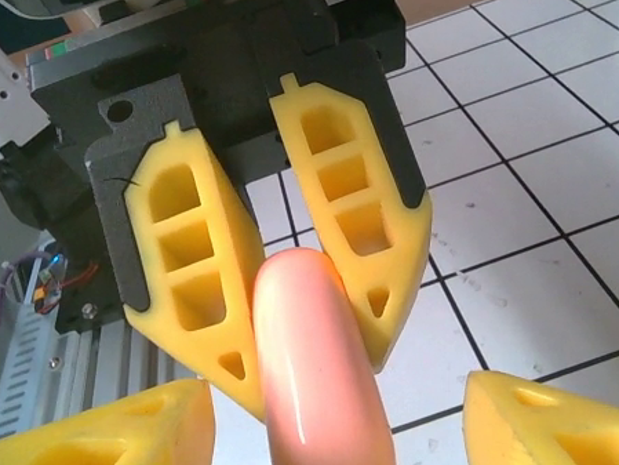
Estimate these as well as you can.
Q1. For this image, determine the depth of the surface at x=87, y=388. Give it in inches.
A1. 17.2 in

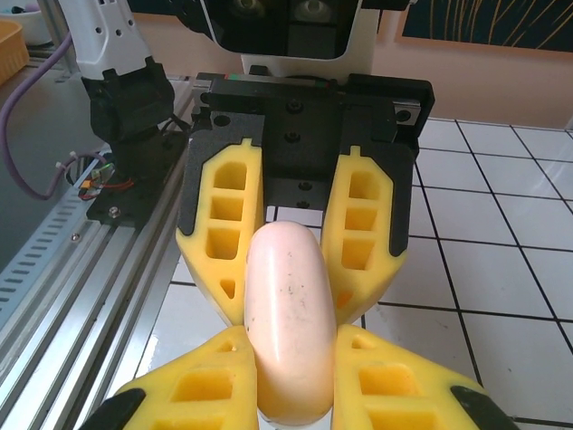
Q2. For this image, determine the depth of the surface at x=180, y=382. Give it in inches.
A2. 2.7 in

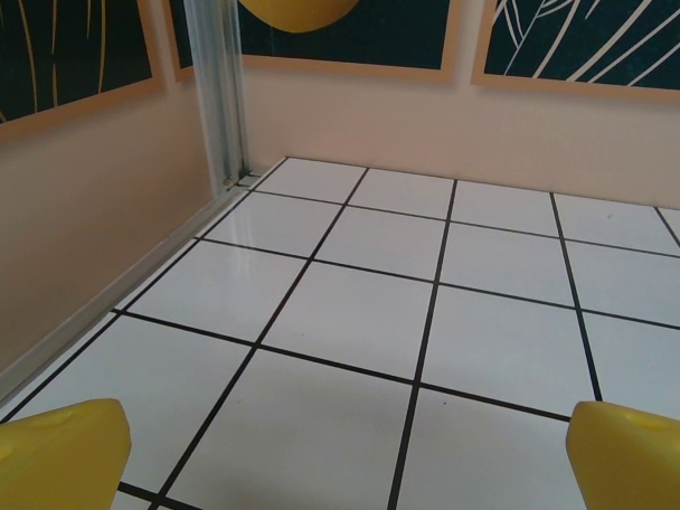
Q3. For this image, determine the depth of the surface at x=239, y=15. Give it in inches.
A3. 18.4 in

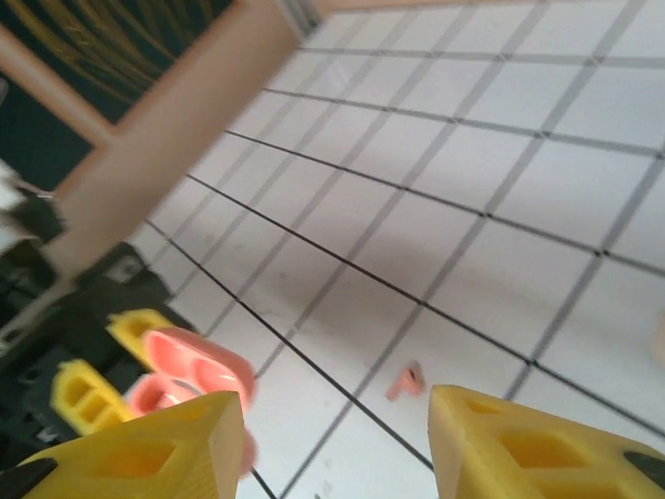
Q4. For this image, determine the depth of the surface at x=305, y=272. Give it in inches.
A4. 18.5 in

